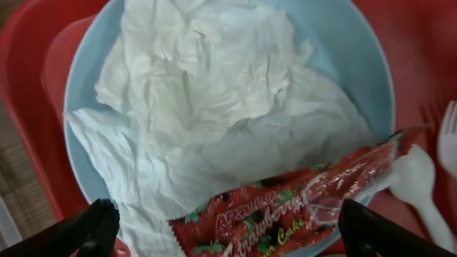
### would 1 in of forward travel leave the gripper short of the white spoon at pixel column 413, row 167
yes

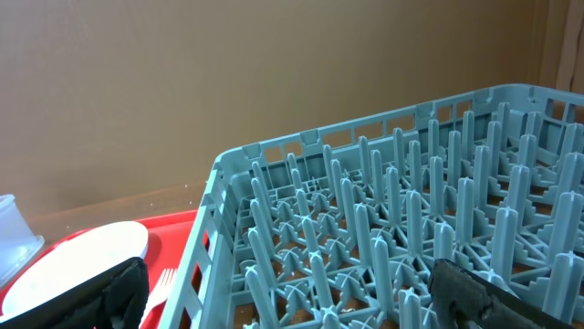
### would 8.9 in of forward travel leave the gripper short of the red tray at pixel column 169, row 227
yes

